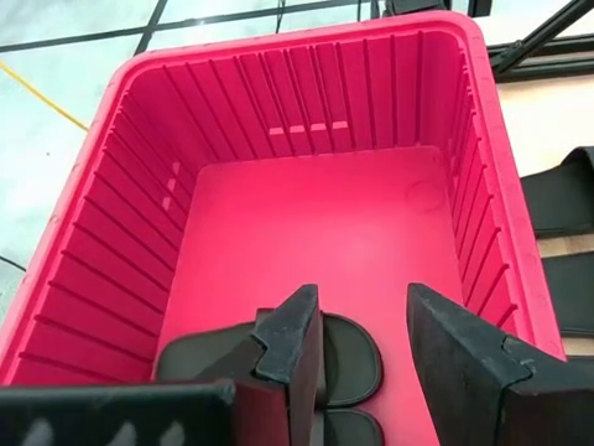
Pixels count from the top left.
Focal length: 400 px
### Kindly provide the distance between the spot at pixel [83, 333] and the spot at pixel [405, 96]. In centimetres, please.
Just about 46.6 centimetres.

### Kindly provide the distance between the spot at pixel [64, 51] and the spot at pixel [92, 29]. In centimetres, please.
Just about 25.5 centimetres.

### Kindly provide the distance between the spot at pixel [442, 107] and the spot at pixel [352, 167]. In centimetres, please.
Just about 15.6 centimetres.

